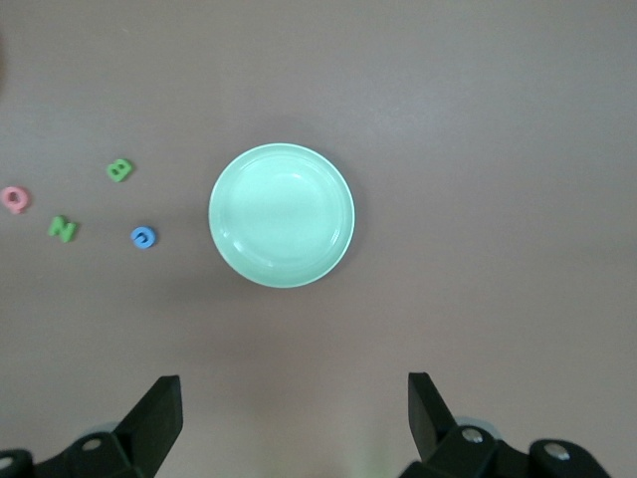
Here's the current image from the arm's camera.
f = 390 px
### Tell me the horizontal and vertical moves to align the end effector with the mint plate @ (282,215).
Left by 4.0cm, up by 5.0cm

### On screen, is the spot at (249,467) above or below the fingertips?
Below

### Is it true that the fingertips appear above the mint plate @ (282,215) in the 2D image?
No

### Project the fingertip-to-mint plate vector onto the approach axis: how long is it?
39.1cm

